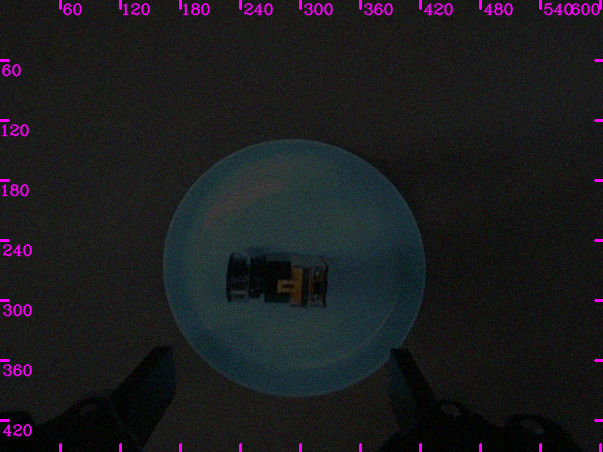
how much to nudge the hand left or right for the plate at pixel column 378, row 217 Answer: Right: 6.2 centimeters.
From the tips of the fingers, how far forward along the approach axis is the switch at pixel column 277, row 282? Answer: 7.8 centimeters.
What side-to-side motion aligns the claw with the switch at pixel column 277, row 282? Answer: Left: 0.8 centimeters.
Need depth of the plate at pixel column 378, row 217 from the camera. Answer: 25.7 centimeters.
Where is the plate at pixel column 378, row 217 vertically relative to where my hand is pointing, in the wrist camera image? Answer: Up: 6.3 centimeters.
